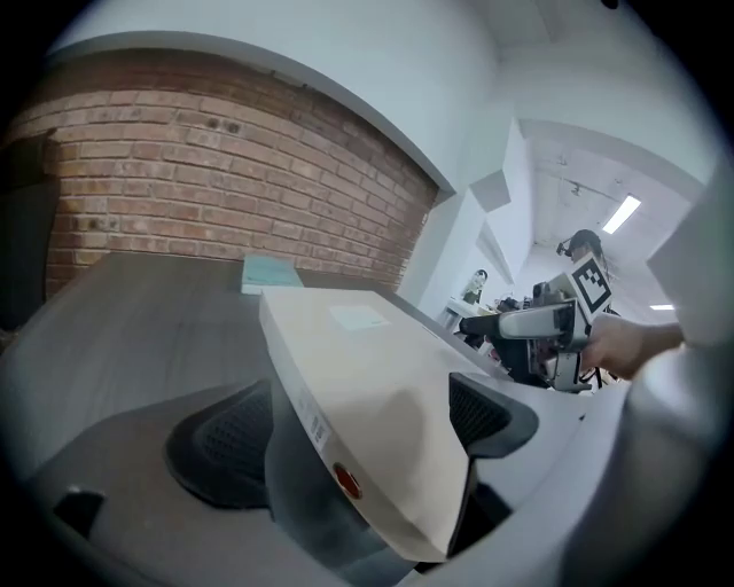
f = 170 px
Query: How far from the camera would you say pixel (319, 423) is, in meters? Tell me briefly.
Result: 0.111 metres or so.
Query: How far from the camera would you say pixel (407, 389) is, in meters? Tell me briefly.
Result: 0.151 metres or so.
Query: How far from the camera would you say pixel (273, 263) is, in meters? Tell me briefly.
Result: 0.568 metres or so.
Query: How far from the camera would you say pixel (414, 377) is, in meters? Tell me briefly.
Result: 0.169 metres or so.
Query: How far from the camera would you say pixel (259, 424) is, in meters? Tell me briefly.
Result: 0.079 metres or so.
Query: How far from the camera would you say pixel (320, 287) is, in meters? Tell me briefly.
Result: 0.622 metres or so.
Query: What distance is pixel (332, 157) from the camera at, in meters? Tell me briefly.
Result: About 0.564 metres from the camera.
